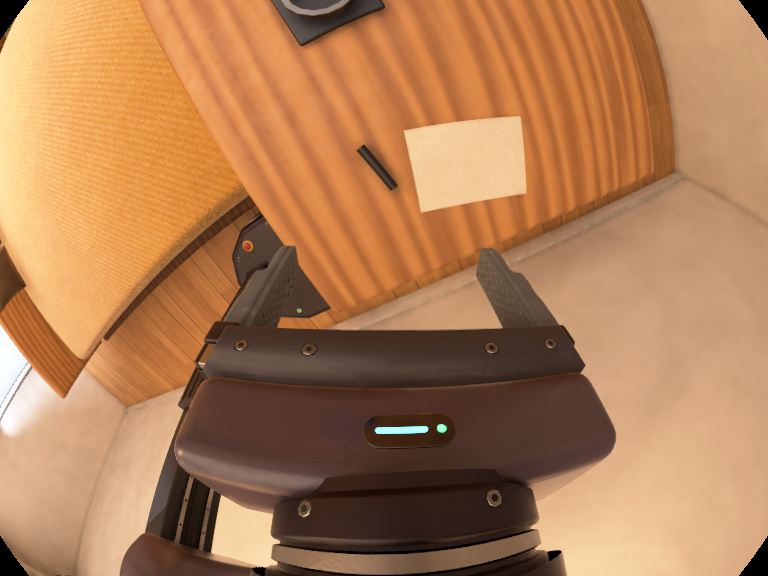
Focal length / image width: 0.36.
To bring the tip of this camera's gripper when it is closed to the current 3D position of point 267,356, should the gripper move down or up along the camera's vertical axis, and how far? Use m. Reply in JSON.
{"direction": "down", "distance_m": 0.035}

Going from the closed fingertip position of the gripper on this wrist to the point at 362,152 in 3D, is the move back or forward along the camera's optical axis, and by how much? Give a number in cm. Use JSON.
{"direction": "forward", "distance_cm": 21.3}

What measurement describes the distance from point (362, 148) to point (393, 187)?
0.256 feet

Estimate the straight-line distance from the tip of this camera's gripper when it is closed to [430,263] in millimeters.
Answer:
356

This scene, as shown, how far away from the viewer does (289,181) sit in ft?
1.332

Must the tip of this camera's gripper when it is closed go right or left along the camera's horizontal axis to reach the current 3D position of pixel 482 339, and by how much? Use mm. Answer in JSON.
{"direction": "right", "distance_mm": 25}

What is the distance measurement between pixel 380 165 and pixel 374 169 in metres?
0.011

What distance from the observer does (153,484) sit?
3.739ft

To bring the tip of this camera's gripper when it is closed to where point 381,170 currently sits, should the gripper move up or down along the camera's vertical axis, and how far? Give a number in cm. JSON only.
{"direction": "up", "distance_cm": 16.2}

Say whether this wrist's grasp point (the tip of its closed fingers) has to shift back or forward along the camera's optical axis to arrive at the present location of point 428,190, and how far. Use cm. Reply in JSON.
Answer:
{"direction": "forward", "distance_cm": 26.4}

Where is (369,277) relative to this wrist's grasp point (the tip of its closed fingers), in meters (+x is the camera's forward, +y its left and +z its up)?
(0.355, 0.030, 0.003)

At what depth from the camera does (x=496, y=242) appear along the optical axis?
49.0cm

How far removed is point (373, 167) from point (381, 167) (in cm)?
1.2

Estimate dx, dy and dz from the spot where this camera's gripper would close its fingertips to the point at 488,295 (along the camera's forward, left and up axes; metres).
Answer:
(-0.015, -0.056, -0.021)

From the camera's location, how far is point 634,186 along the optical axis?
1.144 metres

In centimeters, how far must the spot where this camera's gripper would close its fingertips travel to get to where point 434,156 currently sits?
31.0

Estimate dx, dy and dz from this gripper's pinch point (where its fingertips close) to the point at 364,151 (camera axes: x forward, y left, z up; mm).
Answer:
(212, 32, 186)

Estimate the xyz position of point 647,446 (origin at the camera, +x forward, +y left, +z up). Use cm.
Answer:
(43.4, -76.1, -45.7)

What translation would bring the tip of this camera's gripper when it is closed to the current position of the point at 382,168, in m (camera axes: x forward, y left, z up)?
(0.230, 0.005, 0.165)

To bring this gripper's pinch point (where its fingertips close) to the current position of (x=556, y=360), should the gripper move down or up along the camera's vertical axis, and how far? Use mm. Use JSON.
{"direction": "down", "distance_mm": 38}
